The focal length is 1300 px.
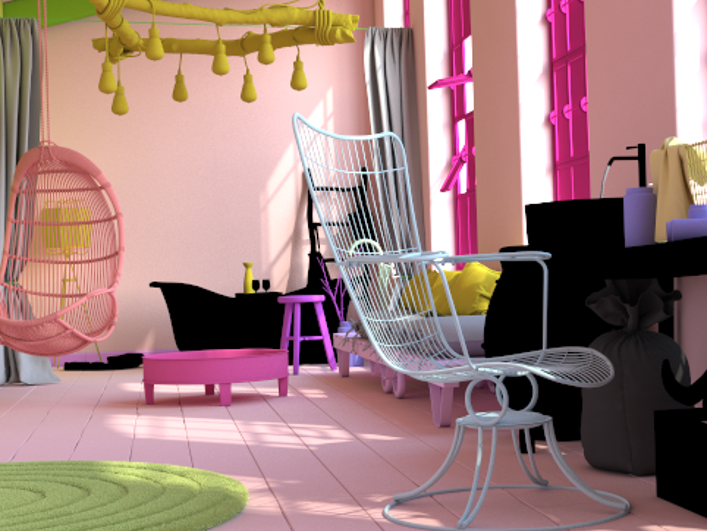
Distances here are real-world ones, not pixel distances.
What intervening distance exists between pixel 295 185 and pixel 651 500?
845 centimetres

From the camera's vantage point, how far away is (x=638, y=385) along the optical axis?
4.52 meters

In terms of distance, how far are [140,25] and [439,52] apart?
3.27m

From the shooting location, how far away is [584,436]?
15.3 feet

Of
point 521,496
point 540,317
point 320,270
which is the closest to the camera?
point 521,496

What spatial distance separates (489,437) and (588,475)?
1179 mm

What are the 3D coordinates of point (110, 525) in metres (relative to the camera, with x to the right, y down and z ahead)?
(-0.68, 0.73, 3.70)

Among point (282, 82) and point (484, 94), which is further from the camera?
point (282, 82)

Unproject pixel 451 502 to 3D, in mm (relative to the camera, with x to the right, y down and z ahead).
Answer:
(313, 758, 4150)

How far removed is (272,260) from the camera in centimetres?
1217

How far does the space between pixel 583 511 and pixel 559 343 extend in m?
1.51

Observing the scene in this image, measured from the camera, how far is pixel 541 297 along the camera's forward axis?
5402mm

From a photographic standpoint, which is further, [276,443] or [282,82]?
[282,82]

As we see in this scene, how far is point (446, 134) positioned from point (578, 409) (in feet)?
16.4

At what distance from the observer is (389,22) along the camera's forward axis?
39.0 feet

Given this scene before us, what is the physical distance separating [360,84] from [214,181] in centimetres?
165

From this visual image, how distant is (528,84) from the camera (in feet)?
24.8

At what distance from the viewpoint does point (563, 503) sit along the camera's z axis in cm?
403

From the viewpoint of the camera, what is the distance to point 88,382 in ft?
32.4

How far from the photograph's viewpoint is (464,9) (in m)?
9.71

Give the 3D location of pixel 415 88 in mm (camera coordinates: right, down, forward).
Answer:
(506, -1426, 10485)

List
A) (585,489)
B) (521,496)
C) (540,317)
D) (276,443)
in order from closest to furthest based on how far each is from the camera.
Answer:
(585,489), (521,496), (540,317), (276,443)

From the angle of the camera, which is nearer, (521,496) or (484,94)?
(521,496)
